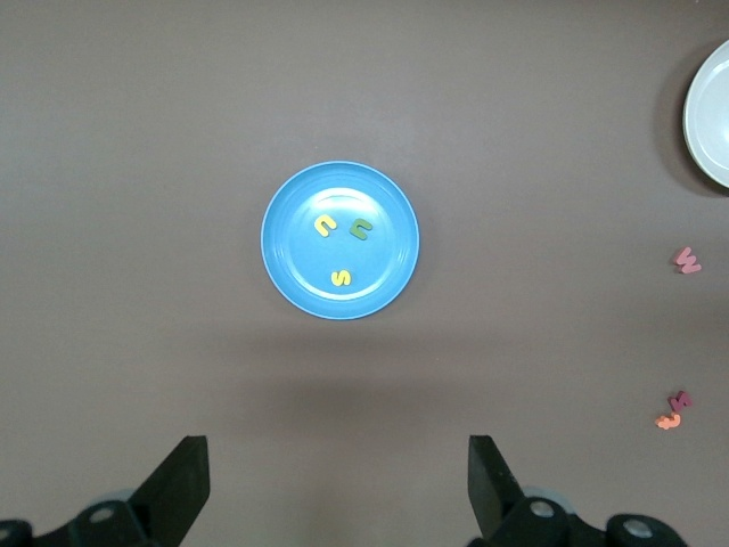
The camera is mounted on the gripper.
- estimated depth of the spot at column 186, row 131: 0.555 meters
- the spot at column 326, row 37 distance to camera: 0.543 meters
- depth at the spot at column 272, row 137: 0.557 meters
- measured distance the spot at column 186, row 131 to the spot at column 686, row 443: 0.792 meters
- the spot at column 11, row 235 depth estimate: 0.567 meters
